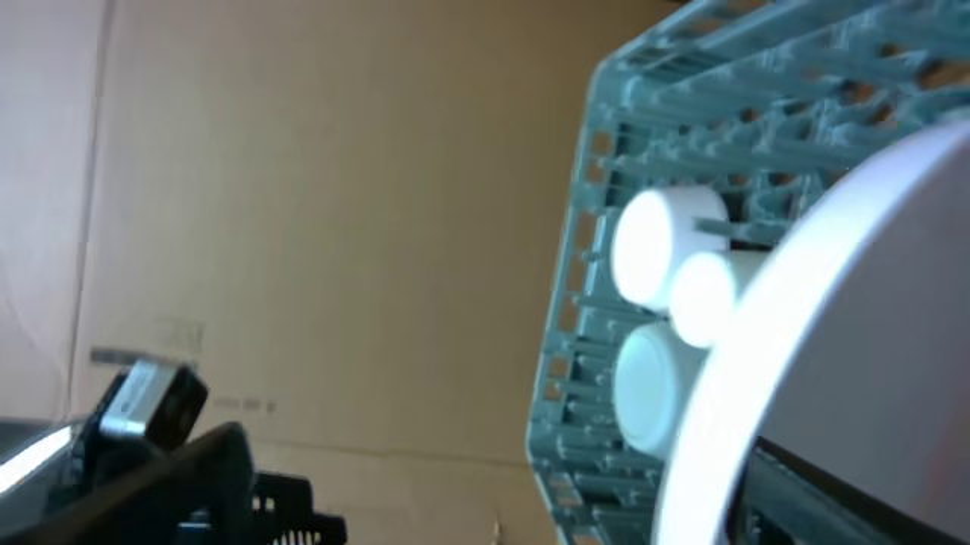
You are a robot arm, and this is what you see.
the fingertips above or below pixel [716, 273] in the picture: below
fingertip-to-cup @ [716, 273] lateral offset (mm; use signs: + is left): -138
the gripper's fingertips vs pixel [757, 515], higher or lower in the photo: higher
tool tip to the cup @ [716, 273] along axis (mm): 193
